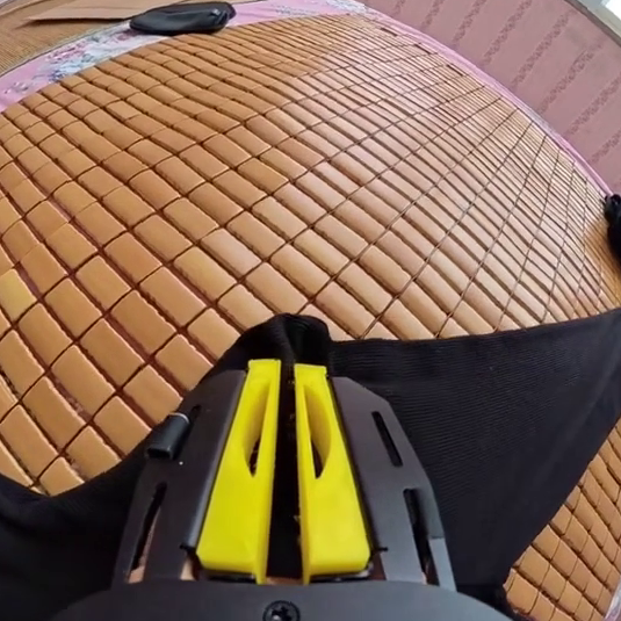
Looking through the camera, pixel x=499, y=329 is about 274 millimetres away.
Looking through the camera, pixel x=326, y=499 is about 67 millimetres away.
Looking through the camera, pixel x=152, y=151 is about 267 millimetres away.
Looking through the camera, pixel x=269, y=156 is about 296 millimetres away.
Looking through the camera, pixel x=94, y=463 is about 150 millimetres away.
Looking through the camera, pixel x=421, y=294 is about 263 millimetres away.
